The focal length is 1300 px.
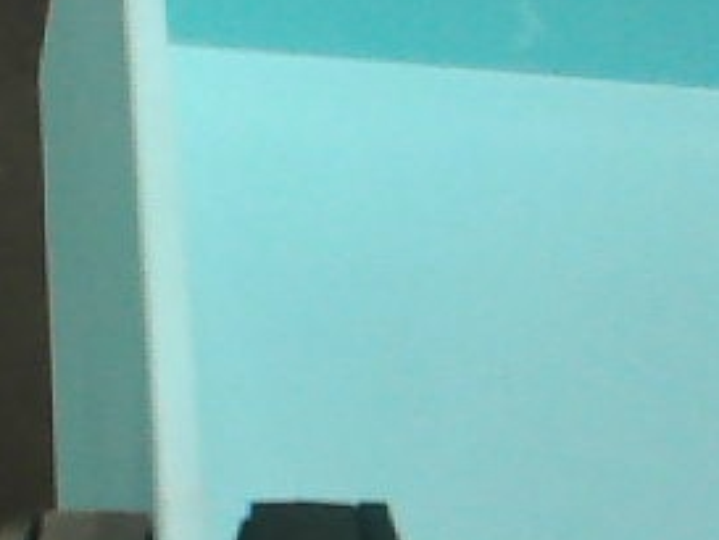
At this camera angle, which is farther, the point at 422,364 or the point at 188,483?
the point at 422,364

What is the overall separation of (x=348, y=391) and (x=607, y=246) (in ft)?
0.20

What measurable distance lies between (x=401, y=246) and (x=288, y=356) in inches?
1.24

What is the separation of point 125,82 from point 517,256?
121 mm

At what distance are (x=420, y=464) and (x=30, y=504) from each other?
36.5cm

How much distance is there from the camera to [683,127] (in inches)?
11.21

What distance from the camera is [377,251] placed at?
0.815 feet

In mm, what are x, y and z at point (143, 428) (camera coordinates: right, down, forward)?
(-21, 16, 128)

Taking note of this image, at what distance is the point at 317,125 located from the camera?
0.848 ft

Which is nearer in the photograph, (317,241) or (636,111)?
(317,241)

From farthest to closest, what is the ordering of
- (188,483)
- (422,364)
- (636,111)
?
(636,111), (422,364), (188,483)

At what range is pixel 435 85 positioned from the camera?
0.27 m

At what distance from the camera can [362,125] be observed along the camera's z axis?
0.26m

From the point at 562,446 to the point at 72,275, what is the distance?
0.313ft

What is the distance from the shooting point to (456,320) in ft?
0.81

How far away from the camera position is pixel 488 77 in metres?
0.28

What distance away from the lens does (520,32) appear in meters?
0.27

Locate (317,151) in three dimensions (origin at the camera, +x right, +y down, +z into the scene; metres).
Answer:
(-0.008, -0.023, 0.255)

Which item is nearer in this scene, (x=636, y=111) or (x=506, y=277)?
(x=506, y=277)

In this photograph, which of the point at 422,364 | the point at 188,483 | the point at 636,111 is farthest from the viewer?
the point at 636,111

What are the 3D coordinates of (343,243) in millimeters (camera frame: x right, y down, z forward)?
(-3, -5, 248)

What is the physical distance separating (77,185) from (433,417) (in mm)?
79

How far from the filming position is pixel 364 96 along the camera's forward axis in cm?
26.5
